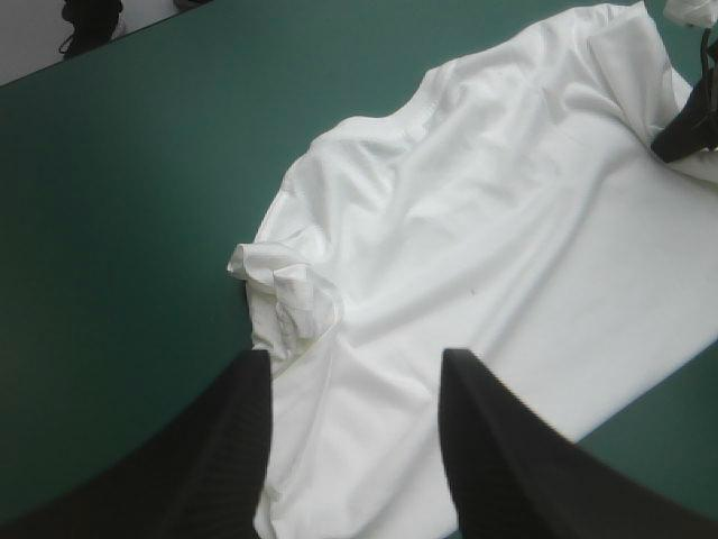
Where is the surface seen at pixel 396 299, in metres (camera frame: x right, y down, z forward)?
(0.033, 0.045, 0.436)

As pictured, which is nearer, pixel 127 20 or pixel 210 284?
pixel 210 284

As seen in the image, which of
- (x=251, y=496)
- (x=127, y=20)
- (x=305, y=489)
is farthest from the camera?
(x=127, y=20)

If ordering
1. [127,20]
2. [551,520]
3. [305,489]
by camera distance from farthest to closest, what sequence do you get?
[127,20] → [305,489] → [551,520]

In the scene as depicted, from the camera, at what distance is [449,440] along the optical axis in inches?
4.31

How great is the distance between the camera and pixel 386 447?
39.7 cm

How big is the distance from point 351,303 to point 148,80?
0.285 meters

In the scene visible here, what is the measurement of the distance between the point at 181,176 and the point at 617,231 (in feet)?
1.216

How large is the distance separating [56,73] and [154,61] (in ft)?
0.292

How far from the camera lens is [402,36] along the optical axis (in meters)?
0.538

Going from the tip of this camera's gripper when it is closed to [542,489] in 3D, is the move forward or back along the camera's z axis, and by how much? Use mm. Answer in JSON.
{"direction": "back", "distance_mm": 52}

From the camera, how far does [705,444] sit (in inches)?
15.80

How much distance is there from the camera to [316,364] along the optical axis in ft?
1.292

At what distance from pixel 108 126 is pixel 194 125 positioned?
7.6 cm

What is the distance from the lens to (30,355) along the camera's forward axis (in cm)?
42.2

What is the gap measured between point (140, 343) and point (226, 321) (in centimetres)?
6.5

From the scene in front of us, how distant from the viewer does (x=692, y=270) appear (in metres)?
0.452

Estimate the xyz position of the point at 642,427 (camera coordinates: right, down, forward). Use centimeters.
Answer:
(20.8, 13.4, 40.5)

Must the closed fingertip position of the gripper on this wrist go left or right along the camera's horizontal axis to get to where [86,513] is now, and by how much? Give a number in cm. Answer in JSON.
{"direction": "left", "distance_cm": 3.1}

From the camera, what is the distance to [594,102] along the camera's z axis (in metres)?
0.509

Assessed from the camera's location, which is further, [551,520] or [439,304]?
[439,304]

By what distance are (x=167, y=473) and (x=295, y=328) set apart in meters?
0.307

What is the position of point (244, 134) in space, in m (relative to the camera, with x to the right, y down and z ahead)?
(-0.099, -0.096, 0.496)

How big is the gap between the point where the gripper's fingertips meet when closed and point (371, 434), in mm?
301

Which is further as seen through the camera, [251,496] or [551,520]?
[251,496]

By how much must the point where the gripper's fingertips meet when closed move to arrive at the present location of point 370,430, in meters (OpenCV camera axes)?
(0.010, 0.105, 0.282)

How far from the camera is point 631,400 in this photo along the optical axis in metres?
0.412
